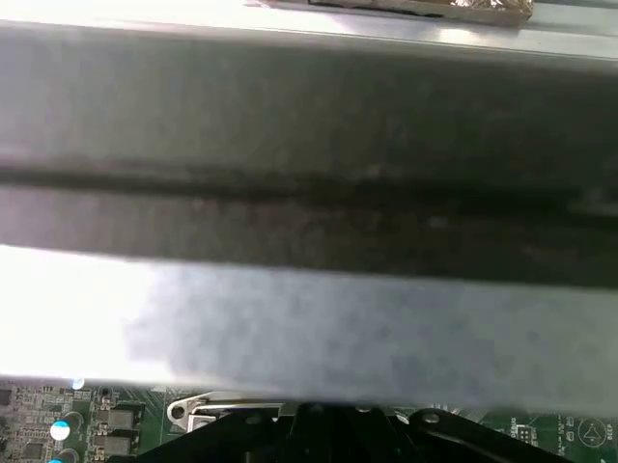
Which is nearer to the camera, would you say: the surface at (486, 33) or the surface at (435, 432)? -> The surface at (435, 432)
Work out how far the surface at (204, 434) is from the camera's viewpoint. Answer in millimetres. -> 95 mm
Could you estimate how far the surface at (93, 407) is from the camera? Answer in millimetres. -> 161 mm
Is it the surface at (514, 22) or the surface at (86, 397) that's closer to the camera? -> The surface at (86, 397)
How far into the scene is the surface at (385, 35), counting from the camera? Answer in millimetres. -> 205 mm
